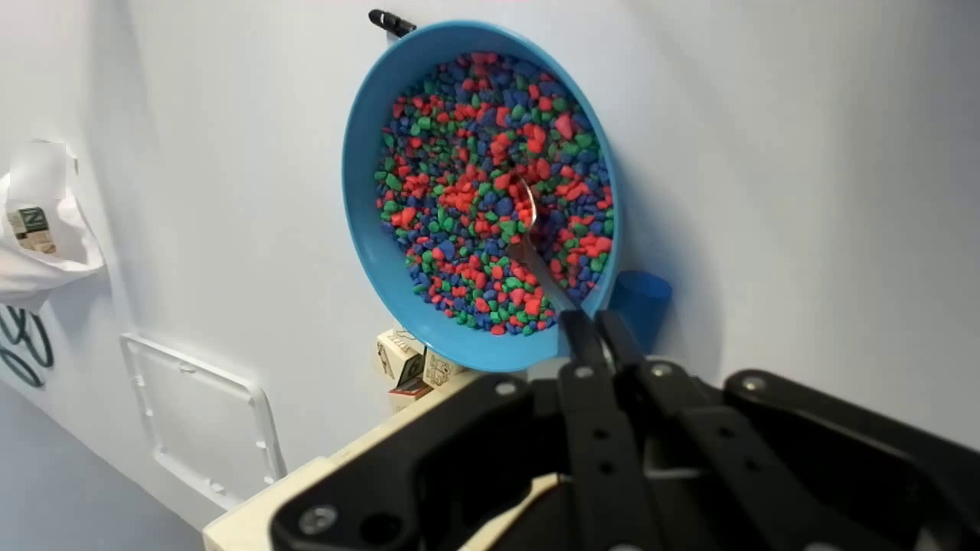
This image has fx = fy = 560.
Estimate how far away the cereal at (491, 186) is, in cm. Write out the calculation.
True span ≈ 15.1 cm
Edges: (436, 68), (555, 321)
Apparent span = sqrt((555 - 436)^2 + (321 - 68)^2) = 280 px
Distance = focal length * true span / apparent span = 560 * 15.1 / 280 = 30.2 cm
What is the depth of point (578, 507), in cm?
7.8
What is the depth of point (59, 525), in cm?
90.5
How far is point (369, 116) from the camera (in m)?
0.326
